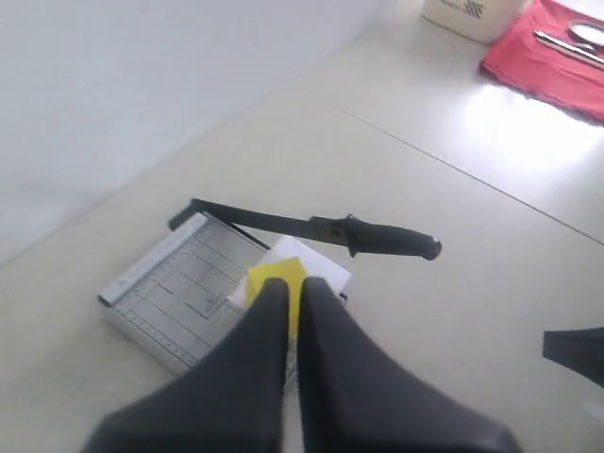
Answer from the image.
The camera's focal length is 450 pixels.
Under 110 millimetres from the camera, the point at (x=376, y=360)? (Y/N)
Y
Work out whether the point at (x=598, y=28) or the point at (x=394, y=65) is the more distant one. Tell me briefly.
The point at (x=598, y=28), it's more distant.
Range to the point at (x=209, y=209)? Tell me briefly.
Roughly 613 millimetres.
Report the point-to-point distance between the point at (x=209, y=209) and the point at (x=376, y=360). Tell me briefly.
About 551 millimetres apart.
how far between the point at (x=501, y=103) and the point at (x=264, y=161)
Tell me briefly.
About 562 millimetres apart.
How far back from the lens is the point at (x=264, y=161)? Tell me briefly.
758 millimetres, roughly.
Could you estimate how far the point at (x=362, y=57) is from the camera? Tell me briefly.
1044 millimetres.
